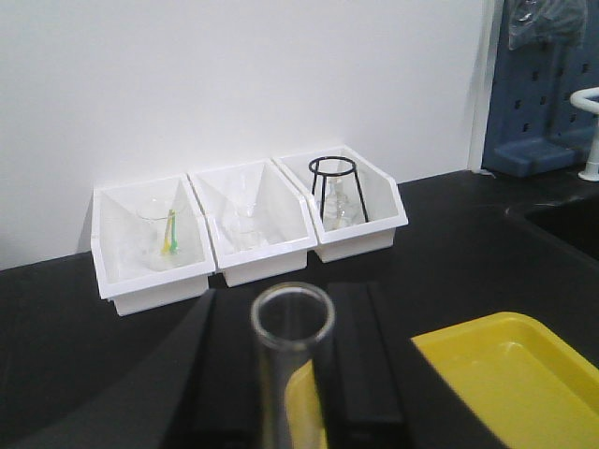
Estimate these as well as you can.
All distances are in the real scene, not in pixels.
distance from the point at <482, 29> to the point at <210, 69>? About 542 mm, straight-line.
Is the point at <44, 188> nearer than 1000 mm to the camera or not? yes
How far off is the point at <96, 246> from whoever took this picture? I'd say 626 mm.
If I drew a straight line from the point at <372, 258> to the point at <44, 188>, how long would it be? The distance is about 542 mm.
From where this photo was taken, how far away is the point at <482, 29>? Its depth is about 908 mm.
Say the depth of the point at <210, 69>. Around 761 mm.
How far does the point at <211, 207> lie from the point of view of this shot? It's about 841 mm away.
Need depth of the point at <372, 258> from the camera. The depth is 751 mm.
